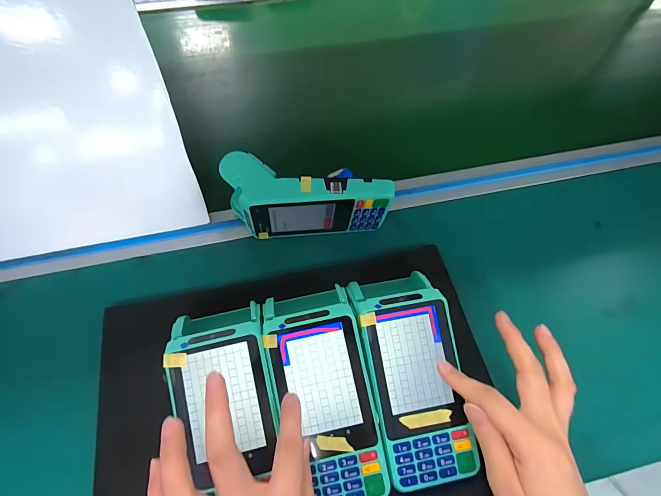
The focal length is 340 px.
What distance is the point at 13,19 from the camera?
0.481 metres

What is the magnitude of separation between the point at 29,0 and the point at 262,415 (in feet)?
2.169

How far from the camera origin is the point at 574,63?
2.684ft

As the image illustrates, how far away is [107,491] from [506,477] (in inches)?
12.05

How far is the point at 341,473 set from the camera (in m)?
0.255

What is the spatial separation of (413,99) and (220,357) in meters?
0.870

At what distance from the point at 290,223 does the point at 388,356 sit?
16.6 cm

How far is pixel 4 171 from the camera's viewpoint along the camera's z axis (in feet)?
1.638

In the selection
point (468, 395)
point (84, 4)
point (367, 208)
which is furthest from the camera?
point (84, 4)

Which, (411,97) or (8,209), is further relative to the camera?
(411,97)

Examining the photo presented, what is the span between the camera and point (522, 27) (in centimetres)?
78.5

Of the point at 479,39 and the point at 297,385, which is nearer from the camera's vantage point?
the point at 297,385

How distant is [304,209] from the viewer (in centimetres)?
34.4

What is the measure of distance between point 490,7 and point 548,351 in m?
0.797

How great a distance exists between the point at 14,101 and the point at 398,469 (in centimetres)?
69.2

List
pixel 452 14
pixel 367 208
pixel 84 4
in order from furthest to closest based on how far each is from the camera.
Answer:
pixel 452 14
pixel 84 4
pixel 367 208

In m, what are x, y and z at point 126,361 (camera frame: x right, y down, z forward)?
(-0.192, 0.107, 0.312)

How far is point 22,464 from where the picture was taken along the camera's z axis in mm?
594

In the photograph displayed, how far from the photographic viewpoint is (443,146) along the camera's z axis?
1000 millimetres

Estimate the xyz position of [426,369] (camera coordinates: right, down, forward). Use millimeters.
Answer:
(78, 100, 280)

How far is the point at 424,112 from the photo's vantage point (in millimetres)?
950

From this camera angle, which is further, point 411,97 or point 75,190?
point 411,97

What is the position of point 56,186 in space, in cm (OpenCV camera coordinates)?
(-47.3, -10.5, 58.0)
